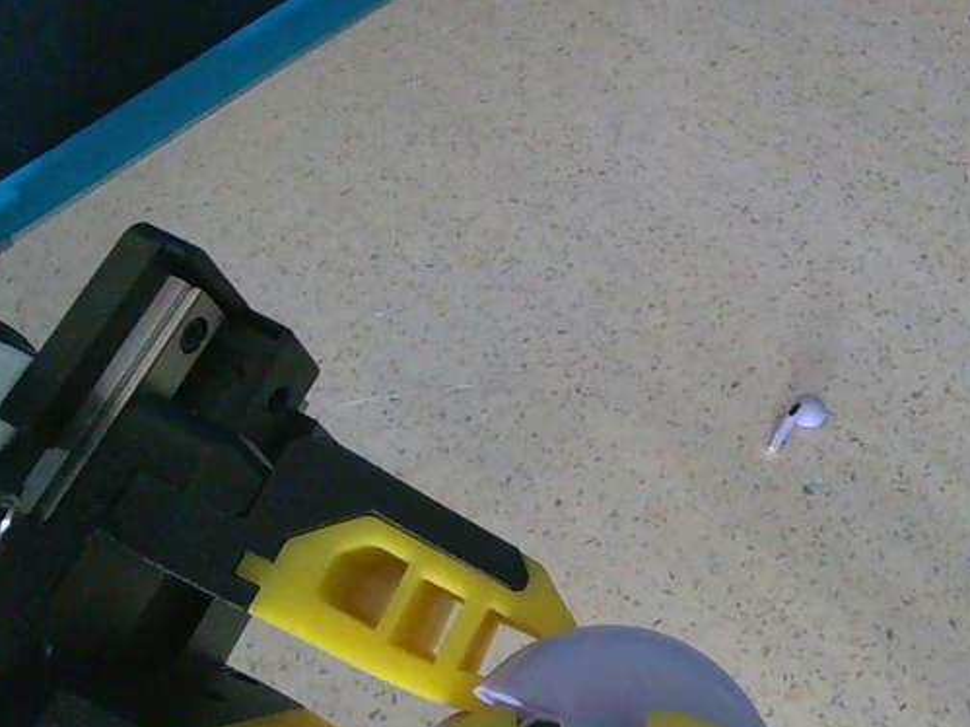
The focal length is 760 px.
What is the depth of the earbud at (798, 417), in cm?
36.6
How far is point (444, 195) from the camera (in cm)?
45.6
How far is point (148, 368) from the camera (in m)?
0.108
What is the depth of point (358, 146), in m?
0.483
